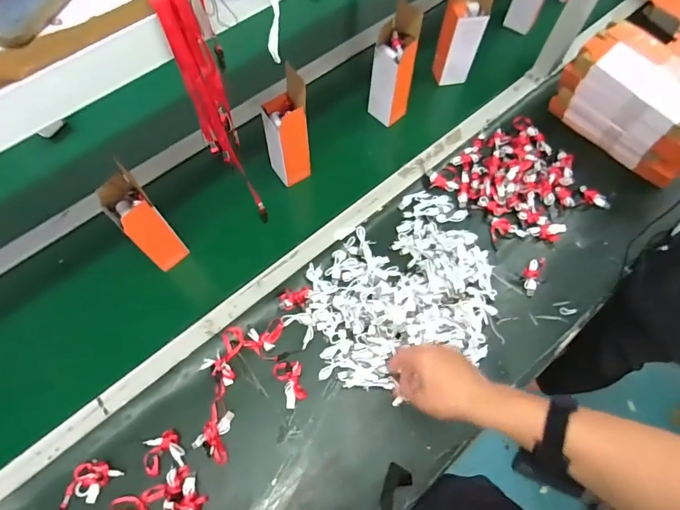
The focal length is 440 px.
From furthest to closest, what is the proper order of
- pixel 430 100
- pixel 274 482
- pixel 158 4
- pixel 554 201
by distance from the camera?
pixel 430 100 > pixel 554 201 > pixel 274 482 > pixel 158 4

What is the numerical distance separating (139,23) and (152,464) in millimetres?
629

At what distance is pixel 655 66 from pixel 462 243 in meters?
0.467

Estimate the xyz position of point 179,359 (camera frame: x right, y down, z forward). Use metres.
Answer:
(-0.270, 0.176, 0.744)

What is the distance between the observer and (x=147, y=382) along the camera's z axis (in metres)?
0.729

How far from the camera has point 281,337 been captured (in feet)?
2.466

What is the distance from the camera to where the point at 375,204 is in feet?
2.812

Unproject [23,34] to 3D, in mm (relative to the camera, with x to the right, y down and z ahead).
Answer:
(-201, -140, 279)

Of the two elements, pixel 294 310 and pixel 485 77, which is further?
pixel 485 77

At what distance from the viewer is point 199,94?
38.4cm

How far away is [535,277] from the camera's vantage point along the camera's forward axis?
2.588 ft

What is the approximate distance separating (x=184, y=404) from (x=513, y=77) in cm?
109.2

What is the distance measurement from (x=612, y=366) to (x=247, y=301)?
79.1 cm

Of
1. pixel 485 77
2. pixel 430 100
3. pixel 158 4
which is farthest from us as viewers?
pixel 485 77

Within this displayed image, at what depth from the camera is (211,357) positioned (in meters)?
0.740

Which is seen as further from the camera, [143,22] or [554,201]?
[554,201]

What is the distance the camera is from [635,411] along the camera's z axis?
1.454 meters

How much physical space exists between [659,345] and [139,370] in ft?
2.983

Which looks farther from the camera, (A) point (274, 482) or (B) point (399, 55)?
(B) point (399, 55)

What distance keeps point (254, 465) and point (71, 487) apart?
270 mm

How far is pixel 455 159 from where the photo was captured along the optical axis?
89.5 cm

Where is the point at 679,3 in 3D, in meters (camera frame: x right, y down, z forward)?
(0.800, -0.593, 0.993)

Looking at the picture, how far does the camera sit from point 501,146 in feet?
2.977
